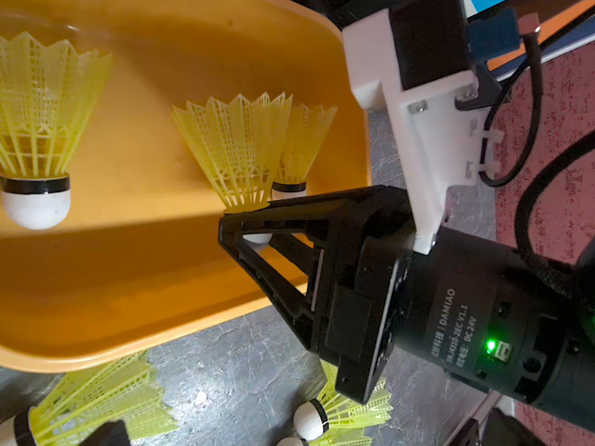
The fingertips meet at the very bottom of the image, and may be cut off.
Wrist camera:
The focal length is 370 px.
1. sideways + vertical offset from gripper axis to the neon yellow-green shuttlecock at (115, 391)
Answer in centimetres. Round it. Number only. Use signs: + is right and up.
(-9, -5)
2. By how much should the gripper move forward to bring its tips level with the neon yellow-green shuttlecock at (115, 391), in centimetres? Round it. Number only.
6
